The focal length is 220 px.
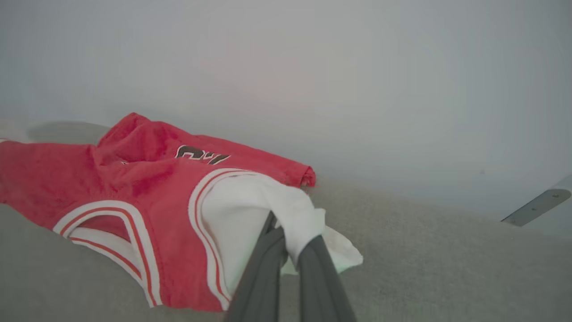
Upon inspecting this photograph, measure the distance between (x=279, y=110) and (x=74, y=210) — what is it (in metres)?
0.30

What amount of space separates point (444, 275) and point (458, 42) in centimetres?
25.3

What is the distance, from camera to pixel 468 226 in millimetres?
264

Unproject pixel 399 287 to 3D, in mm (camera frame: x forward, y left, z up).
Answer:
(216, -112, -124)

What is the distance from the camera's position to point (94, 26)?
0.34 m

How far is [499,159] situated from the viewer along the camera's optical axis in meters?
0.34

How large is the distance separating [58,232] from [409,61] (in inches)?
18.39

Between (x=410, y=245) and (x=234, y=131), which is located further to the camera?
(x=234, y=131)

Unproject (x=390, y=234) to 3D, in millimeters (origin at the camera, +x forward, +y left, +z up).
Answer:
(256, -122, -85)

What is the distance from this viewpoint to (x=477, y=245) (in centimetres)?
24.6

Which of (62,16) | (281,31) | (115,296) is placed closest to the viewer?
(115,296)

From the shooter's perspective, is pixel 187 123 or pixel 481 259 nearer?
pixel 481 259

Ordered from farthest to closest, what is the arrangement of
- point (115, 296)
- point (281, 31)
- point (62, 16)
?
point (62, 16) > point (281, 31) > point (115, 296)

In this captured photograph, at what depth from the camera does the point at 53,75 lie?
0.46 m

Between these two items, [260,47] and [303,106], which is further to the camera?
[303,106]

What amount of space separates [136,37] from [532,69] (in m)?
0.53

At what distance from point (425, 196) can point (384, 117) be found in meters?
0.21

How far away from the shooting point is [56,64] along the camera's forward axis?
0.43 meters

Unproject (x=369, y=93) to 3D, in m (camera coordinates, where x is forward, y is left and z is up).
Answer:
(0.316, -0.121, 0.096)

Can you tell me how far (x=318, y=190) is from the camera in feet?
0.99

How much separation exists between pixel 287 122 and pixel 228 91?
0.371ft

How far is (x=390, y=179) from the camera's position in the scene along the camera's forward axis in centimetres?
43.5

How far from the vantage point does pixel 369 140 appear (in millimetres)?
378
